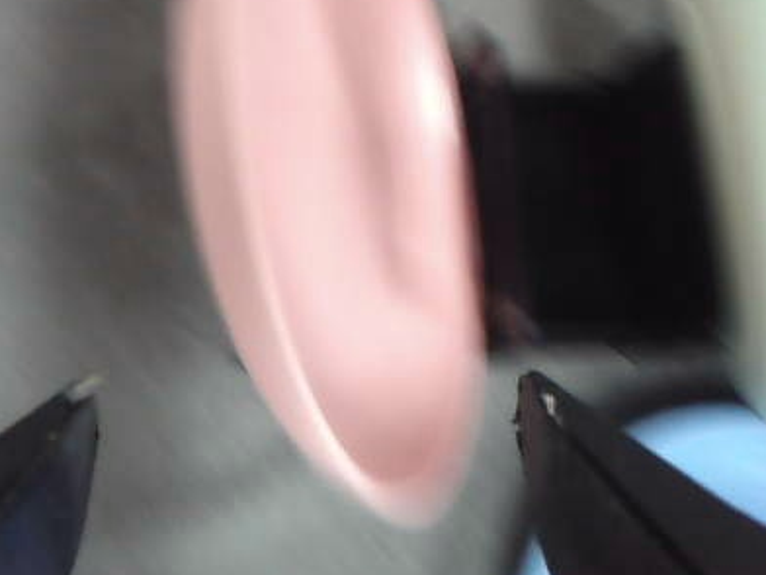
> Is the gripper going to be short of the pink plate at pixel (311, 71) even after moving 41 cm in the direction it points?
No
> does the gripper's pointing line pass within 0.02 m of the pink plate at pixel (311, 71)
Yes
